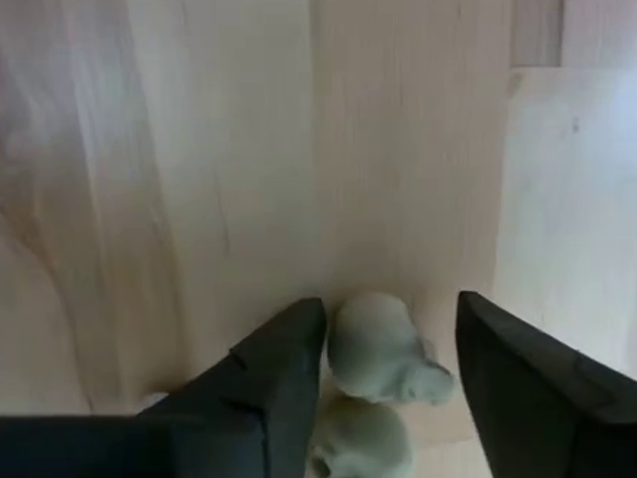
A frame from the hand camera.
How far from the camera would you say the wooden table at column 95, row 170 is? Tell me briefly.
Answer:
That's 4 inches.
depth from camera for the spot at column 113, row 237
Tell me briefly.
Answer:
4 inches.
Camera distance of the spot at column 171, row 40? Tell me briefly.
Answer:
3 inches, roughly.
